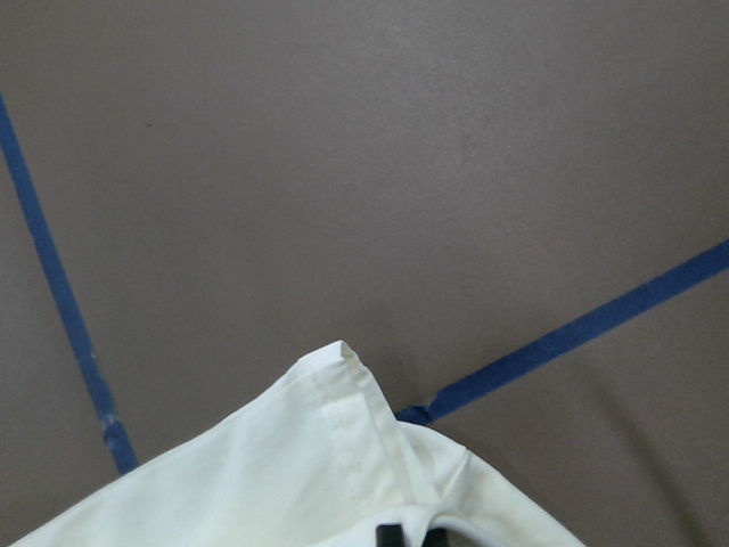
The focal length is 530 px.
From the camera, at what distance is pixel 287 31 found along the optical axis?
26.4 centimetres

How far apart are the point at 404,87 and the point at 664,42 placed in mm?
115

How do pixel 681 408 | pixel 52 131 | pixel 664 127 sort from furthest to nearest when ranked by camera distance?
1. pixel 52 131
2. pixel 664 127
3. pixel 681 408

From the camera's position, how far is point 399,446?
0.664ft

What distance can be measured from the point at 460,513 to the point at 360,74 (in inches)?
7.68

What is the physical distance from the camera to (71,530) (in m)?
0.229

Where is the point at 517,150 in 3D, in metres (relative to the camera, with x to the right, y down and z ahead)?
(0.067, -0.053, 0.232)

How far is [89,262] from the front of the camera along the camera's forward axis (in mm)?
259

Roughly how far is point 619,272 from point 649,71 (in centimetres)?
9.1

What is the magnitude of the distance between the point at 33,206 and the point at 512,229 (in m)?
0.239

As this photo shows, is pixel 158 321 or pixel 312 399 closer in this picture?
pixel 312 399

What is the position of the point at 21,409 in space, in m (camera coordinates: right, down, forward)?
(-0.165, 0.066, 0.251)

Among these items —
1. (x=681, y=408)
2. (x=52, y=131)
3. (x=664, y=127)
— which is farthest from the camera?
(x=52, y=131)

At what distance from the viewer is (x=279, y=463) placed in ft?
0.698

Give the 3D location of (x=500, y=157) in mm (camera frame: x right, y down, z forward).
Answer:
(60, -50, 233)

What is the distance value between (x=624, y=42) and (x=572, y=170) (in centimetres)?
6.4

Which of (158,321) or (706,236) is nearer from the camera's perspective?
(706,236)

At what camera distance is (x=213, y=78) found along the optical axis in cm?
26.7

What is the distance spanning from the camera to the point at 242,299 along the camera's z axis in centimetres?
24.2

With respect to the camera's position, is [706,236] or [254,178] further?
[254,178]

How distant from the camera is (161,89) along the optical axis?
271 millimetres

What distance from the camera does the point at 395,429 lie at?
0.206 metres
